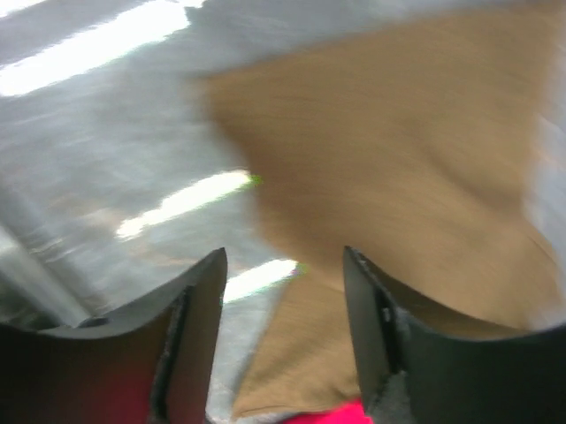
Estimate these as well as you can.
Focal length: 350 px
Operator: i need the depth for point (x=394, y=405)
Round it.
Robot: ~3 inches
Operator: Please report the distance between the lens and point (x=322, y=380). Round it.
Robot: ~17 inches
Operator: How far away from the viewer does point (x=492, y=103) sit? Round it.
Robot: ~11 inches
